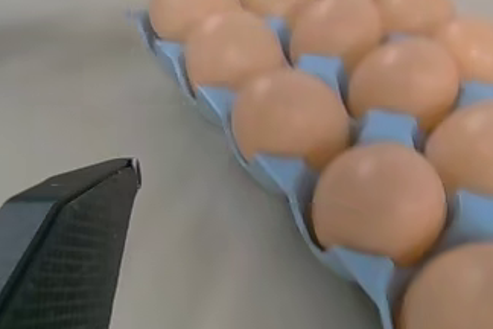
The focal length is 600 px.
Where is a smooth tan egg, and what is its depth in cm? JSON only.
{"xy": [378, 198], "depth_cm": 17.8}
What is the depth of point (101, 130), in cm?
25.9
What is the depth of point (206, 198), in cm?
22.9
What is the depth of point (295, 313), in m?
0.19
